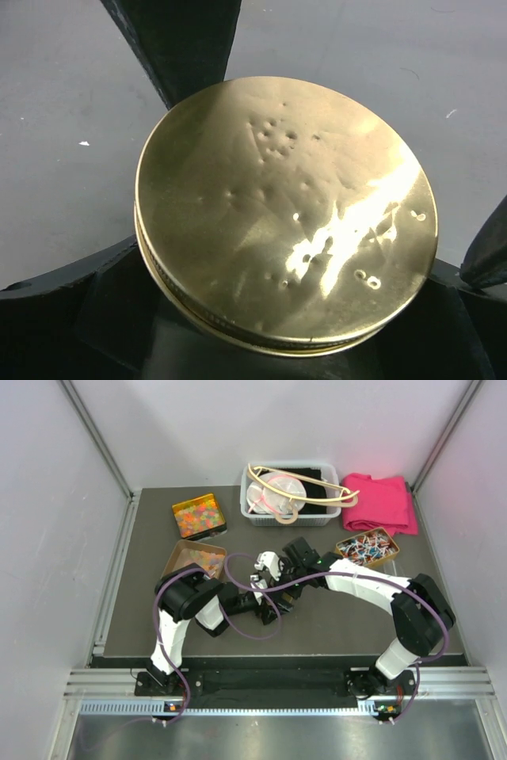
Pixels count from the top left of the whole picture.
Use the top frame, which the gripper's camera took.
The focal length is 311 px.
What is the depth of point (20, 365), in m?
0.062
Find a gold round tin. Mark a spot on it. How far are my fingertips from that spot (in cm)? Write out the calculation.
Where the fingertips would meet: pixel (259, 230), depth: about 14.9 cm
Gold round tin: pixel (277, 182), depth: about 8.0 cm
Ahead = object depth - fingertip depth = 8.0 - 14.9 = -6.9 cm
Right of the fingertips: about 0.4 cm
Down from the fingertips: about -2.1 cm
Distance = sqrt(ahead^2 + right^2 + down^2) = sqrt((-6.9)^2 + 0.4^2 + (-2.1)^2) = 7.2 cm
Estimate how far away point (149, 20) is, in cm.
7.7
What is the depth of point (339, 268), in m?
0.071
